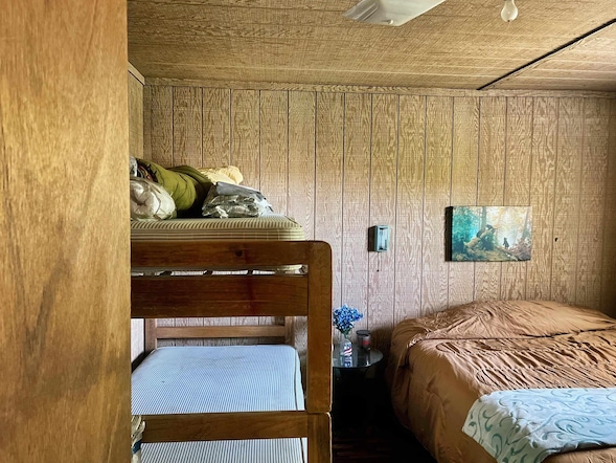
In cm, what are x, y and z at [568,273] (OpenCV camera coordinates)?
(192, 31, 330)

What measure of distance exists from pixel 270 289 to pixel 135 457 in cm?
49

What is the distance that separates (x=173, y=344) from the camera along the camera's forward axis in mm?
3057

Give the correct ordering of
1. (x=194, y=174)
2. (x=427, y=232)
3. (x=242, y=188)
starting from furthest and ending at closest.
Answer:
(x=427, y=232) > (x=194, y=174) > (x=242, y=188)

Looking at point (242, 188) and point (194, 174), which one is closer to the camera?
point (242, 188)

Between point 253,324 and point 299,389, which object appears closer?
point 299,389

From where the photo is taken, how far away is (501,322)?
9.57ft

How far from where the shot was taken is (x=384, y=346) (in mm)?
3199

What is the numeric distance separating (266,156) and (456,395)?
6.10ft

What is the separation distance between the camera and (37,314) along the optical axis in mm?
388

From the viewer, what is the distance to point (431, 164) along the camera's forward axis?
10.4 feet

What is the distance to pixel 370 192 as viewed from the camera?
10.3 ft

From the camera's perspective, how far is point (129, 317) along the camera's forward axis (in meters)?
0.65

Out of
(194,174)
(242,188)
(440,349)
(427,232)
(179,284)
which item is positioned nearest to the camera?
(179,284)

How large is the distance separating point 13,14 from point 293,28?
1867 mm

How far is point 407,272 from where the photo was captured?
318 cm

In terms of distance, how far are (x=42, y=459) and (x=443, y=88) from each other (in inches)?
126

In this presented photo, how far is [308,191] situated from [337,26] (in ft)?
4.11

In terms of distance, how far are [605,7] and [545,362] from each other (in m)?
1.74

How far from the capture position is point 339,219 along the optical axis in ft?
10.2

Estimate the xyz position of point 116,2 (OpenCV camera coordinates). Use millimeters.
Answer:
(-245, -293, 578)

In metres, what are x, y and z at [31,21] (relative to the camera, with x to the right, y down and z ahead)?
(-0.23, -0.18, 0.38)

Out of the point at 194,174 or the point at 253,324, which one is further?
the point at 253,324
